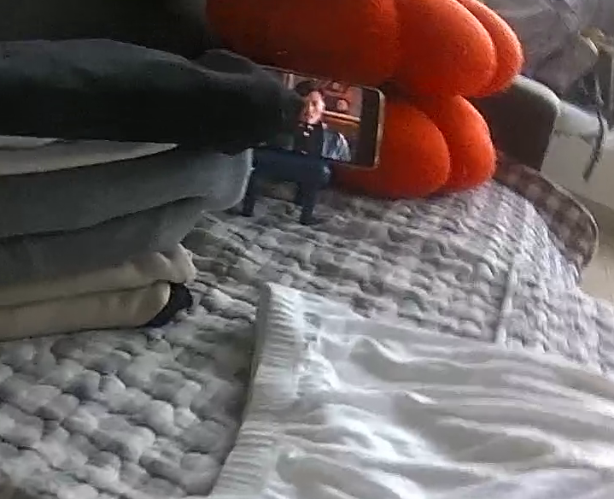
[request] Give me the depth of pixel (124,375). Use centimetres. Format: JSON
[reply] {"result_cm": 33.3}
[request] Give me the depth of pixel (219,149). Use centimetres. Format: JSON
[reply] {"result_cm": 31.7}
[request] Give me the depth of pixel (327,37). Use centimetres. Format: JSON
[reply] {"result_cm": 61.5}
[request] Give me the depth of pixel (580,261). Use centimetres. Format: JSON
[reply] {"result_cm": 84.2}
